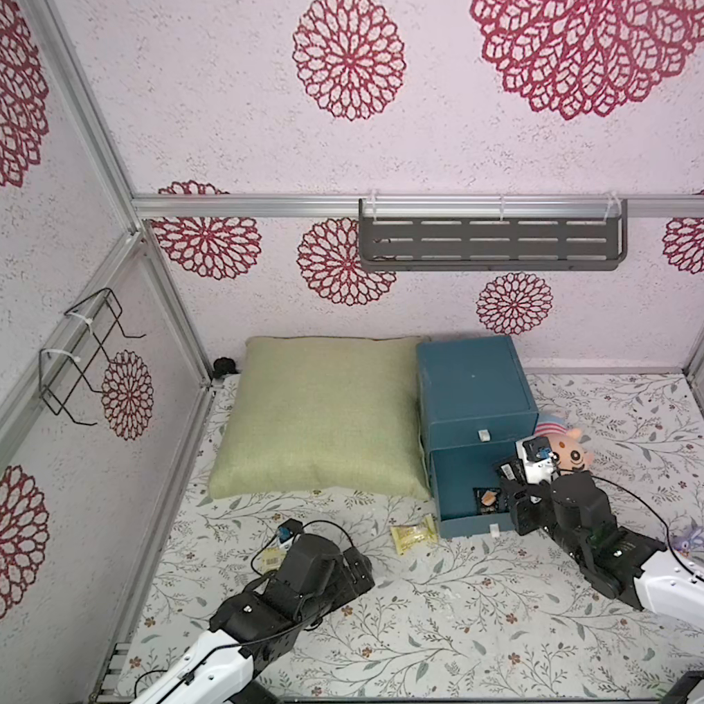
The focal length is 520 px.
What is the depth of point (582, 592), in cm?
90.0
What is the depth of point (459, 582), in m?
0.911
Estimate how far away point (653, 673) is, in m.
0.816
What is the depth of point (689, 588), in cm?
54.7
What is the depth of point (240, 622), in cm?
57.5
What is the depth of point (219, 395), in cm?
121.9
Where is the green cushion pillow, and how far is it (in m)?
(360, 429), 0.976 m
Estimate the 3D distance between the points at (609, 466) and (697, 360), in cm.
40.2
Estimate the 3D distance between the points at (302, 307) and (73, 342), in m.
0.472
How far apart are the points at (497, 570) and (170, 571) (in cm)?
58.7
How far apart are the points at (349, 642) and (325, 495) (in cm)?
29.3
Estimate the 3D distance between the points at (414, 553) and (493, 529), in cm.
16.9
